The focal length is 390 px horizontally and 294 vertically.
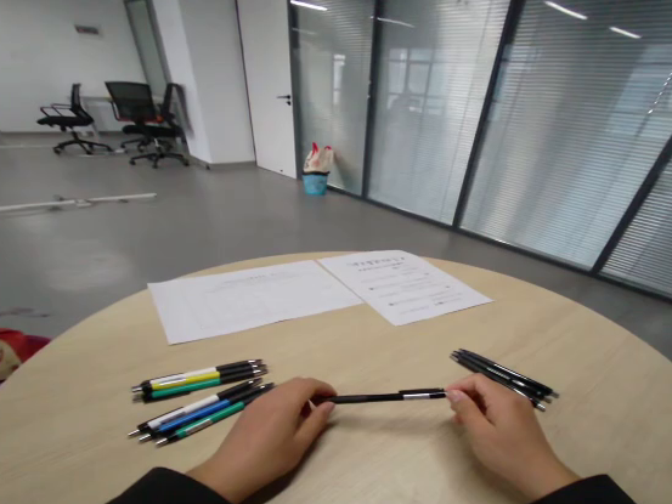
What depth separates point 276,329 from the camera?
0.568 meters

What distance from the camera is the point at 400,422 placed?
0.390m

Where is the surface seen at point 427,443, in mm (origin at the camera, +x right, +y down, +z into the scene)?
(95, 267, 362)

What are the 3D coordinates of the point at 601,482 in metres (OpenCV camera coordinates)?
(0.219, 0.253, 0.263)

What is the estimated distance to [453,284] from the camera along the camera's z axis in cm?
72.0

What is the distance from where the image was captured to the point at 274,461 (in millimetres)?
298

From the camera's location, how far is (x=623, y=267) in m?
2.362

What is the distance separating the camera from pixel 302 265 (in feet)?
2.581

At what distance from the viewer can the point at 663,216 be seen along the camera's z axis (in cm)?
255.2

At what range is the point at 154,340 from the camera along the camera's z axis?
54.1 centimetres

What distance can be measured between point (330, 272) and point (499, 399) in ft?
1.572

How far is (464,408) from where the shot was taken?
1.080 feet

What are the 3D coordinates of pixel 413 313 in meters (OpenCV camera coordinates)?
(0.127, 0.136, 0.610)

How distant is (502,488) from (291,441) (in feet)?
0.679
